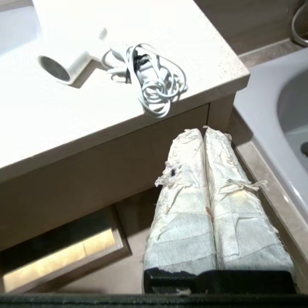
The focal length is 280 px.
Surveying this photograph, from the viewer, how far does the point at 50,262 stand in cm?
89.9

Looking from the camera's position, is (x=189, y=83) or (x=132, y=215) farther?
(x=132, y=215)

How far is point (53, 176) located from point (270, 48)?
0.72 m

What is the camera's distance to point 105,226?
934 millimetres

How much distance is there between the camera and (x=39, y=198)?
558 millimetres

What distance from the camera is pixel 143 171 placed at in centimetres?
65.3

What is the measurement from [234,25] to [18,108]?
576 mm

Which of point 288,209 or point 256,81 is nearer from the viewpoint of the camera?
point 288,209

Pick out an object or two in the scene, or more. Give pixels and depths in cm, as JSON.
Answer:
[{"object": "hair dryer", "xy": [68, 70], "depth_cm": 46.0}, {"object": "drawer", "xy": [100, 261], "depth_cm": 82.3}]

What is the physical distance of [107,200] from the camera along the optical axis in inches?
27.89

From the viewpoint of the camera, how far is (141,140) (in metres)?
0.53

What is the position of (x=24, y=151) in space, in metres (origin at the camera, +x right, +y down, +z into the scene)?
(-0.199, -0.003, 0.446)

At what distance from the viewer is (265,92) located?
2.378ft

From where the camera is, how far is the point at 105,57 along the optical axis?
485 mm

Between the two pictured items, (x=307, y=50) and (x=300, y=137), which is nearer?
(x=307, y=50)

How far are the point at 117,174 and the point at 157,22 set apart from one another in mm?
325

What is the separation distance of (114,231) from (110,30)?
0.55m

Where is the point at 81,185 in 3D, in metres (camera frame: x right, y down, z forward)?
(-0.148, 0.065, 0.585)
